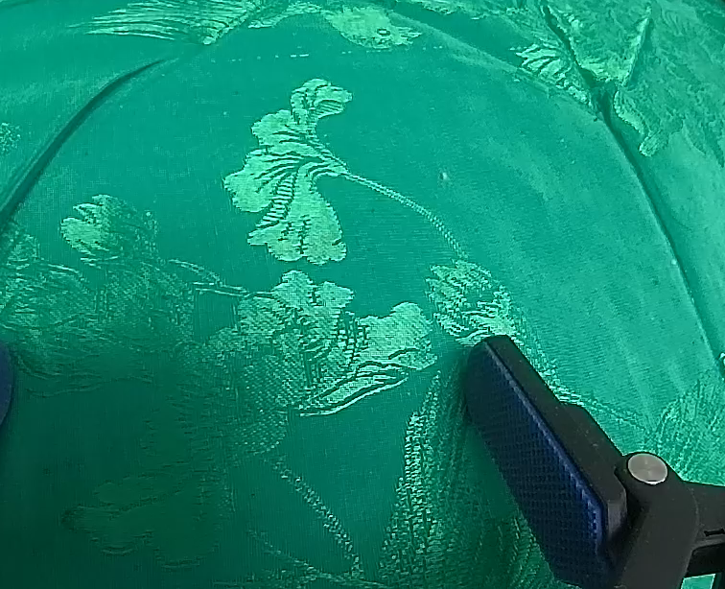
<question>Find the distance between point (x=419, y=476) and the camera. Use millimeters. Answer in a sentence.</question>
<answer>Point (x=419, y=476) has a depth from the camera of 114 mm.</answer>
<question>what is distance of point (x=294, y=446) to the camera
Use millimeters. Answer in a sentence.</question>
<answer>Along the camera's viewing axis, point (x=294, y=446) is 113 mm out.</answer>
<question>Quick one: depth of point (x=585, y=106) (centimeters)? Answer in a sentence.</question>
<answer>In this image, the depth of point (x=585, y=106) is roughly 16.9 cm.</answer>
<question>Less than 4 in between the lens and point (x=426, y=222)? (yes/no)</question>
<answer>No.</answer>
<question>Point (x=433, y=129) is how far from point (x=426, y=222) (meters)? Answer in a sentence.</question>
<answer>Measured in 3D, the distance from point (x=426, y=222) to point (x=433, y=129) is 0.030 m.</answer>
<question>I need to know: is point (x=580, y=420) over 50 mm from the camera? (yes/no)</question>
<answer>Yes.</answer>
